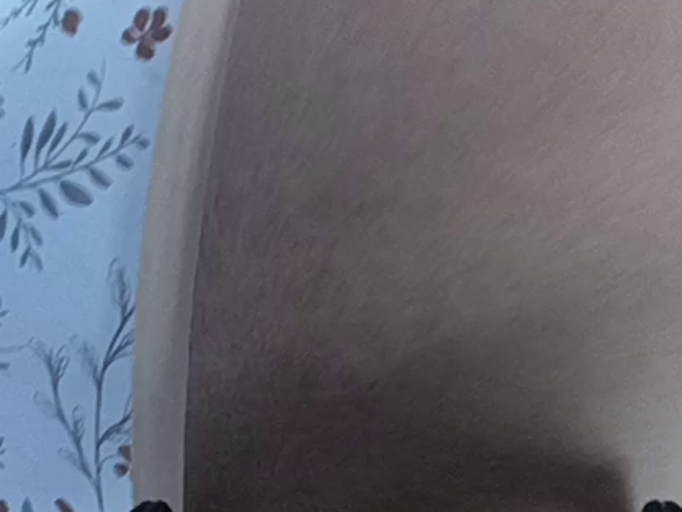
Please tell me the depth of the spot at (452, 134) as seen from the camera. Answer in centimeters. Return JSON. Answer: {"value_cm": 12.0}
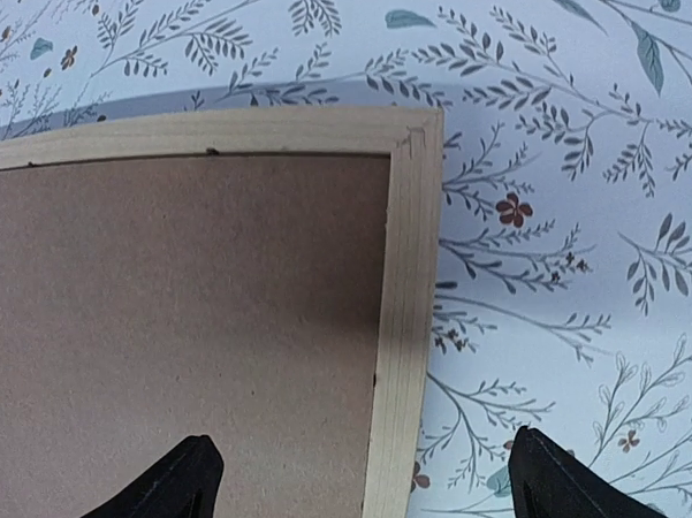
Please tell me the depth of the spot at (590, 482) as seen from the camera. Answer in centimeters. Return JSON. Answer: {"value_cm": 5.9}
